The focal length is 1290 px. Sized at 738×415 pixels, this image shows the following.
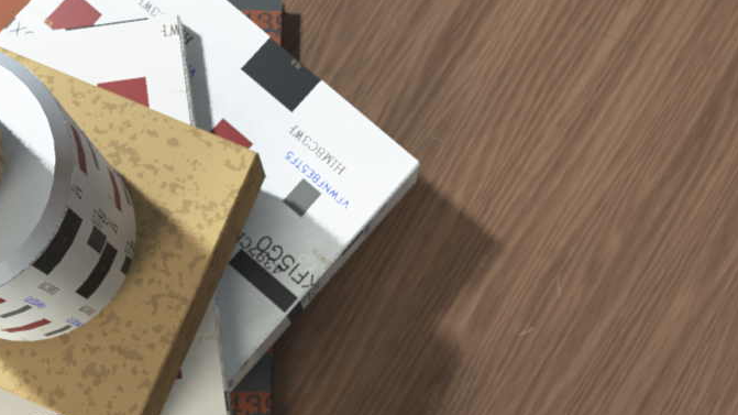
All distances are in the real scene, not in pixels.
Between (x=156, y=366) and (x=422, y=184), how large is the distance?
160mm

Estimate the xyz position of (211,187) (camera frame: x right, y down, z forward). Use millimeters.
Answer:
(-56, -7, 458)

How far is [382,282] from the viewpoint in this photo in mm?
546

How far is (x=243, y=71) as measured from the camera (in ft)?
1.704

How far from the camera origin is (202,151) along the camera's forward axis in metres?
0.460

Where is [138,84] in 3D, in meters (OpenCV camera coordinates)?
(-0.091, -0.049, 0.506)

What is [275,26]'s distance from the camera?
0.557 meters

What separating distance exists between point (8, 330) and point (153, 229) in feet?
0.222

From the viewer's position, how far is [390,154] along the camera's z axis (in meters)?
0.513

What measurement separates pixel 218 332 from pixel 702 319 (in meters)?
0.205

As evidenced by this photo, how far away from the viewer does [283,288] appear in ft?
1.647

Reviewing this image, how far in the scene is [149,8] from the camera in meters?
0.524

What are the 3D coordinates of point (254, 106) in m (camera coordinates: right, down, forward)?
(-0.046, -0.041, 0.516)

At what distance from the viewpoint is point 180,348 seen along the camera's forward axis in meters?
0.466

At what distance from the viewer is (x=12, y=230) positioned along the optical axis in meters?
0.342

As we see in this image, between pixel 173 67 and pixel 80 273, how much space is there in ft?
0.455
